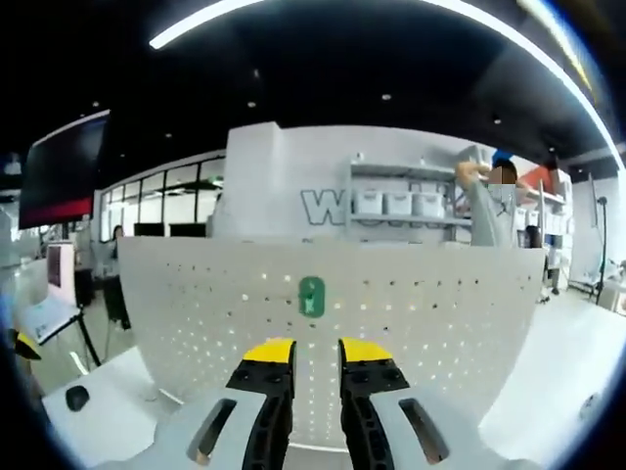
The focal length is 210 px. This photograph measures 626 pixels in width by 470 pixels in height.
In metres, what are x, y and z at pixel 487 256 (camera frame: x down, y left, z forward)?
(0.014, -0.189, 0.172)

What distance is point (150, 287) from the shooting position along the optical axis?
25.0 cm

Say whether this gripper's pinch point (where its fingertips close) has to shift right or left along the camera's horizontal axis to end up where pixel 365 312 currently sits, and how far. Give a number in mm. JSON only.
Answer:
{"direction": "right", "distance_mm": 38}

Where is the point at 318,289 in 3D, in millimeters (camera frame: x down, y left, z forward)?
(46, -2, 202)

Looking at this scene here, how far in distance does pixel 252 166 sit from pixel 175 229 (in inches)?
76.68

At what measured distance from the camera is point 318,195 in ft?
8.759

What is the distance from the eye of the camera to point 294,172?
268.8cm

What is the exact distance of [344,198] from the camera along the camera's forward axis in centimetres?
261.8

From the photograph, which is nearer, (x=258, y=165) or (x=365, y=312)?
(x=365, y=312)

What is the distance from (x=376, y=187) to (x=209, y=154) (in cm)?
309.1

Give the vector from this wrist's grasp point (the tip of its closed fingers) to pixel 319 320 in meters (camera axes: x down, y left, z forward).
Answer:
(0.025, 0.009, 0.078)

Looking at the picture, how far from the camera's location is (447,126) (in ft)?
7.055

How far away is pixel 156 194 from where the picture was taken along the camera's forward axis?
142.22 inches

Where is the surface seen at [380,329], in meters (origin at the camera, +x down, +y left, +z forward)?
(0.090, -0.066, 0.196)

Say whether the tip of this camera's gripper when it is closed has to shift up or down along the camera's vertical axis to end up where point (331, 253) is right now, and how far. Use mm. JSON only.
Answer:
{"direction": "up", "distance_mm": 46}

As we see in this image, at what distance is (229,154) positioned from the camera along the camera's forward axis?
100.80 inches

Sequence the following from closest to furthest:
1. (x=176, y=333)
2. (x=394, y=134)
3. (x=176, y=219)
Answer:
(x=176, y=333)
(x=394, y=134)
(x=176, y=219)

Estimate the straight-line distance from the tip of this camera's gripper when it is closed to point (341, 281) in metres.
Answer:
0.075

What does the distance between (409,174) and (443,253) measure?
2411 mm

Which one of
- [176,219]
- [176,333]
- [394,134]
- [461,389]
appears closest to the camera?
[461,389]

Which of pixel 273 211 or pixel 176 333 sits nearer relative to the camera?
pixel 176 333

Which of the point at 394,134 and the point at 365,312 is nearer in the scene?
the point at 365,312

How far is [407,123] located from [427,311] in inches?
115.94

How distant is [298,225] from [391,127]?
190.2cm

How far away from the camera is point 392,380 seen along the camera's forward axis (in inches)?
2.50

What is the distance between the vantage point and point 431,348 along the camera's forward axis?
0.188 metres

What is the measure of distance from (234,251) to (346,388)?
0.187 metres
